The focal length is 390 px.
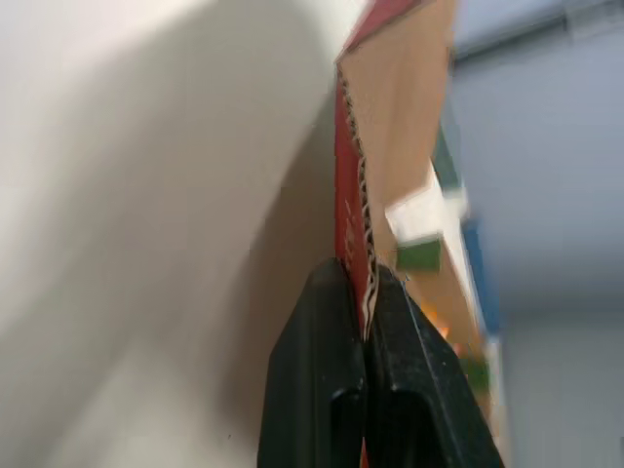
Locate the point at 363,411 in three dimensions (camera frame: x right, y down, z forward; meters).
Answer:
(0.008, 0.027, 0.058)

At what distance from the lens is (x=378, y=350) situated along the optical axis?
0.202 feet

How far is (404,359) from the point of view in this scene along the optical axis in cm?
6.0

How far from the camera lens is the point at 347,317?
0.067 metres

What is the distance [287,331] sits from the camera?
67 millimetres

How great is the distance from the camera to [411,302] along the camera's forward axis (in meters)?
0.071

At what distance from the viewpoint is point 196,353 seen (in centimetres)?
11.1

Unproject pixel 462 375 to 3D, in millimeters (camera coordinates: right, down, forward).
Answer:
(24, 23, 62)

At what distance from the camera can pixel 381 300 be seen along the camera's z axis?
0.228 feet

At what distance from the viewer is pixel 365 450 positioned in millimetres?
66

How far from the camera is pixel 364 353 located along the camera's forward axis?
0.209 ft
